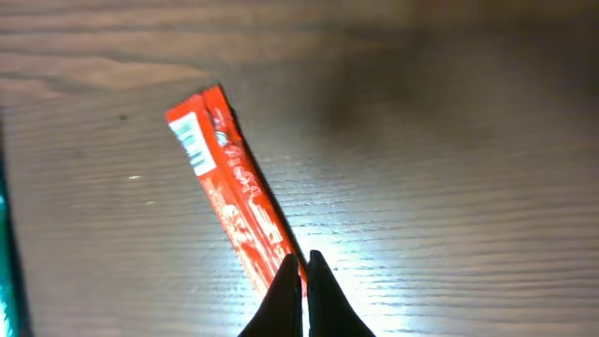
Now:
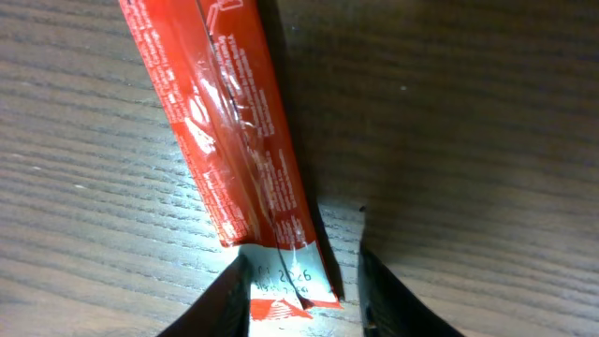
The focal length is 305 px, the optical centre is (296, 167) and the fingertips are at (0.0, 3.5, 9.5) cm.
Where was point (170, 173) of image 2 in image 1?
[237, 272]
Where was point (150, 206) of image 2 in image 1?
[229, 293]
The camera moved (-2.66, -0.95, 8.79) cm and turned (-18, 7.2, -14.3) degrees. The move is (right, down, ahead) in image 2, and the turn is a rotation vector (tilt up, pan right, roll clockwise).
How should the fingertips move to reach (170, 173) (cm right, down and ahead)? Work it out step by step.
Same point in image 1: (237, 272)
Lens distortion: small
With the camera's turn undone = (237, 272) rotated by (18, -7.2, 14.3) degrees = (188, 153)
Shift in y = 153 - 173 = -20 px
Pixels from centre = 153 - 167 = -14 px
Depth = (focal length * move down - pixels from centre * move ahead) / shift = (305 * (-0.95) - (-14) * 8.79) / (-20) = (-289.75 - (-123.06)) / (-20) = -166.69 / (-20) = 8.3 cm
Right of the camera = (x - centre x) * depth / focal length = (170 - 296) * 8.3 / 305 = -3.4 cm
Down from the camera = (y - centre y) * depth / focal length = (173 - 167) * 8.3 / 305 = 0.2 cm
From the fingertips = (right, down, depth) - fingertips = (-3.4, 0.2, 8.3) - (0.0, 3.5, 9.5) = (-3.4, -3.3, -1.2) cm
Between the fingers? no
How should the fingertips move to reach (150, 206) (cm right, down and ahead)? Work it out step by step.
Same point in image 1: (229, 293)
Lens distortion: small
With the camera's turn undone = (229, 293) rotated by (18, -7.2, 14.3) degrees = (177, 170)
Shift in y = 170 - 206 = -36 px
Pixels from centre = 170 - 167 = 3 px
Depth = (focal length * move down - pixels from centre * move ahead) / shift = (305 * (-0.95) - 3 * 8.79) / (-36) = (-289.75 - 26.37) / (-36) = -316.12 / (-36) = 8.8 cm
Right of the camera = (x - centre x) * depth / focal length = (150 - 296) * 8.8 / 305 = -4.2 cm
Down from the camera = (y - centre y) * depth / focal length = (206 - 167) * 8.8 / 305 = 1.1 cm
From the fingertips = (right, down, depth) - fingertips = (-4.2, 1.1, 8.8) - (0.0, 3.5, 9.5) = (-4.2, -2.4, -0.7) cm
Between the fingers? no
